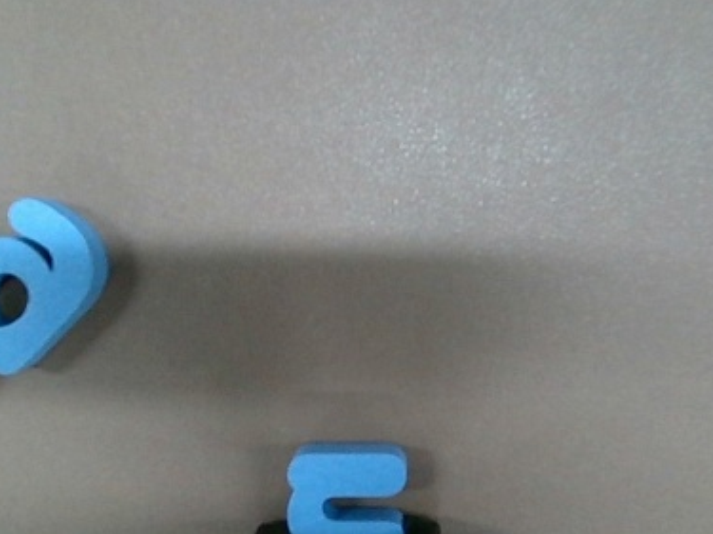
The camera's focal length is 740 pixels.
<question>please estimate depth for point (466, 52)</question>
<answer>I'd say 0.147 m.</answer>
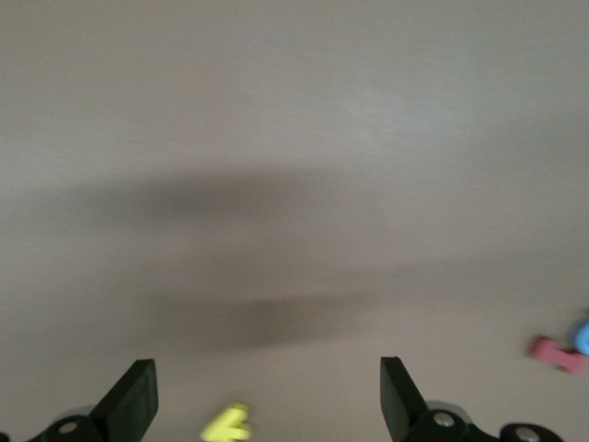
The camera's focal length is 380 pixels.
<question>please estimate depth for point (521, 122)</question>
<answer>I'd say 0.230 m.</answer>
